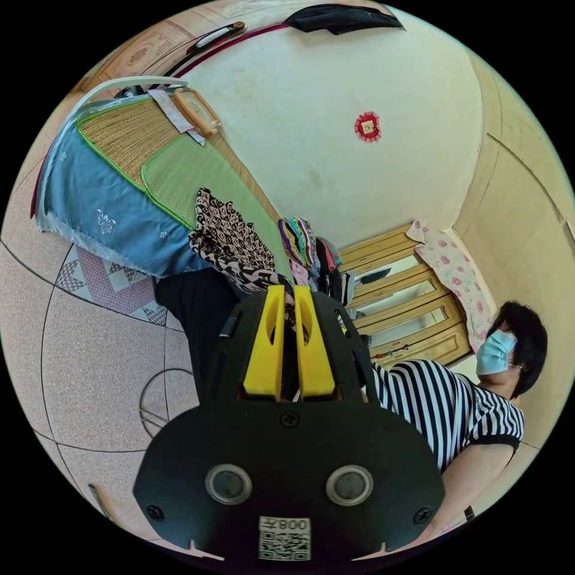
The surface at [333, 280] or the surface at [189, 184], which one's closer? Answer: The surface at [189, 184].
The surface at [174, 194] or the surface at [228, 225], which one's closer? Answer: The surface at [174, 194].
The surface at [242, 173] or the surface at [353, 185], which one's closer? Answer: The surface at [242, 173].
